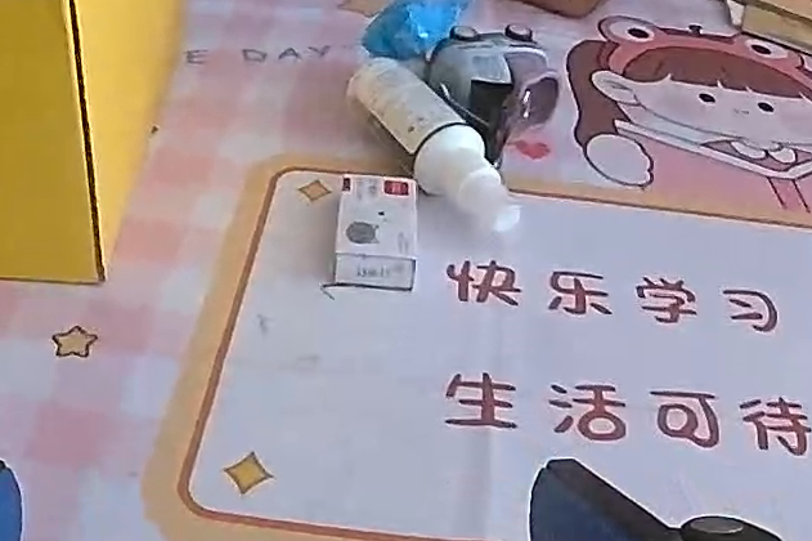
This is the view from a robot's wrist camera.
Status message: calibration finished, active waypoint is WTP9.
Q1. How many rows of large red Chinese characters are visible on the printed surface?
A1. There are two rows of large red Chinese characters.

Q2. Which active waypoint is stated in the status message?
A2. The active waypoint stated is WTP9.

Q3. Let's figure out how wide the small white carton located at 375,235 is. Reply in plain English.
A3. Around 3.0 centimetres across.

Q4. Can you tell how far the small white carton located at 375,235 is from the camera? Reply in plain English.
A4. It's roughly 36.2 centimetres from the lens.

Q5. Please report the distance between the lens and the grey toy located at 480,67. Reply in plain English.
A5. Somewhere near 43.0 centimetres.

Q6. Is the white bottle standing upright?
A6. No, it is lying down.

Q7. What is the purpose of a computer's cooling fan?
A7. A cooling fan moves air through the computer to carry heat away from its components.

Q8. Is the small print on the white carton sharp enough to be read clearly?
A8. The small print is too blurred to be read clearly.

